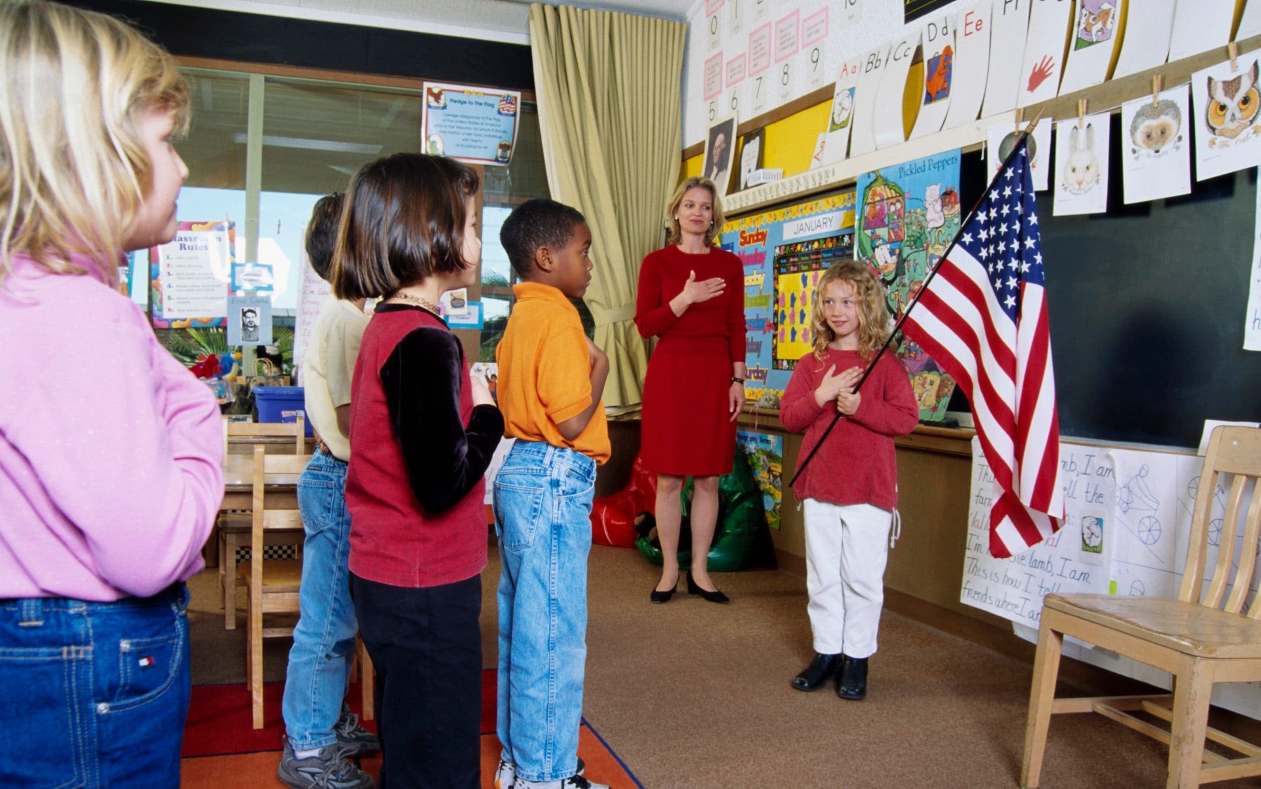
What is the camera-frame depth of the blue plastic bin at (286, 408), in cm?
386.9
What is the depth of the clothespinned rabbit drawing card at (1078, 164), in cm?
258.4
